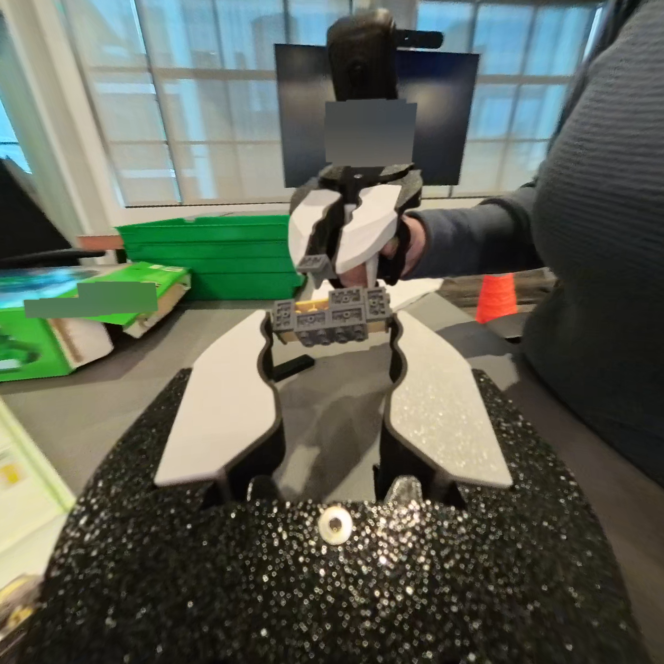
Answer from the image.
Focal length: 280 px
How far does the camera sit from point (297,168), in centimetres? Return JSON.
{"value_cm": 244.9}
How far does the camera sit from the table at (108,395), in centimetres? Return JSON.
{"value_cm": 26.4}
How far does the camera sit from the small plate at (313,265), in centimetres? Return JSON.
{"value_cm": 14.7}
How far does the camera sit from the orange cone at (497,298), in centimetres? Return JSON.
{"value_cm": 160.2}
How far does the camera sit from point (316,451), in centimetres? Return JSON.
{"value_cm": 20.2}
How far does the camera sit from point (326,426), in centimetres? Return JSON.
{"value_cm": 22.2}
